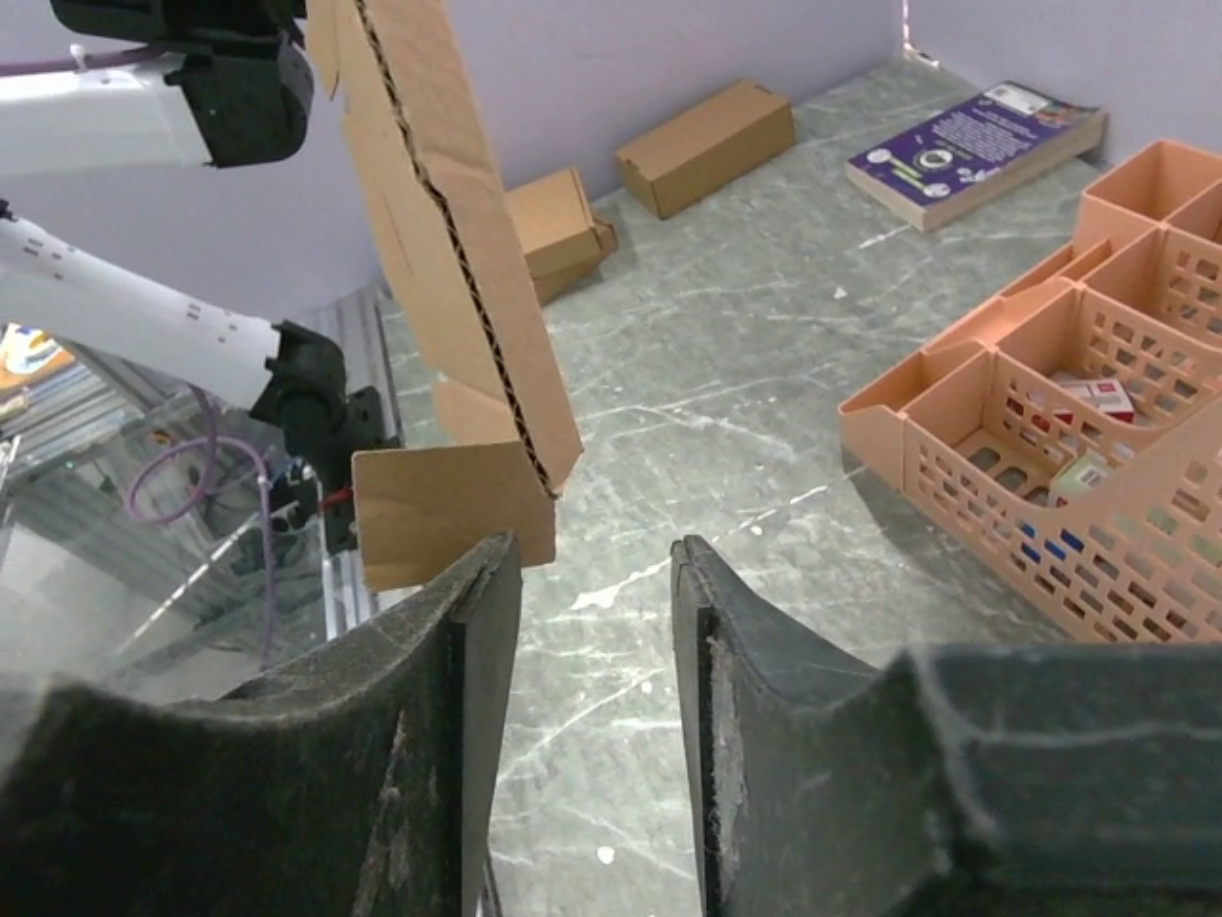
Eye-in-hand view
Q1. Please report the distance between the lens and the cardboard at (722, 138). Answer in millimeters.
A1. Around 812mm

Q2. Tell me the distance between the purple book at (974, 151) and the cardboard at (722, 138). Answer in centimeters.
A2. Around 25.5cm

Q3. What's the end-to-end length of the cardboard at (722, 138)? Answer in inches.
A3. Around 7.7in

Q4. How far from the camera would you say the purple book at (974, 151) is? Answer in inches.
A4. Around 28.5in

